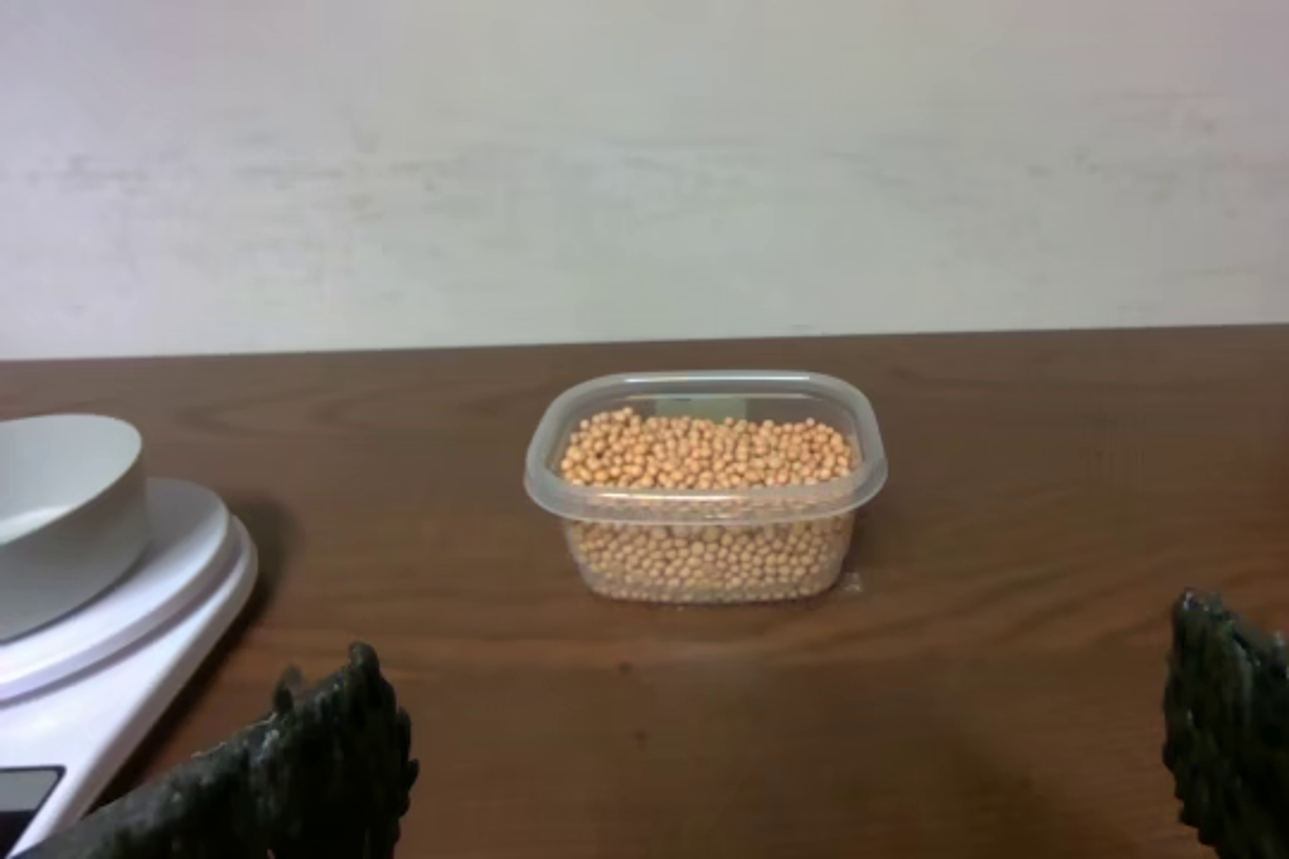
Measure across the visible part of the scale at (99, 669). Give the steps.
Real size ~ 5.8 cm
Edge pixels: (45, 626), (159, 714)
Apparent size = sqrt((159 - 45)**2 + (714 - 626)**2) = 144 px
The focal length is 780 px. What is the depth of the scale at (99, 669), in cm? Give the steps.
Distance = focal length * real size / apparent size = 780 * 5.8 / 144 = 31.4 cm
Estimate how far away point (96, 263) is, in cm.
58.8
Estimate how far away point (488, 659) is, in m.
0.334
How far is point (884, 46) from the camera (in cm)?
53.3
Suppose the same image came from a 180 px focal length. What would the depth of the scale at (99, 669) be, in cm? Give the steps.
Distance = focal length * real size / apparent size = 180 * 5.8 / 144 = 7.2 cm
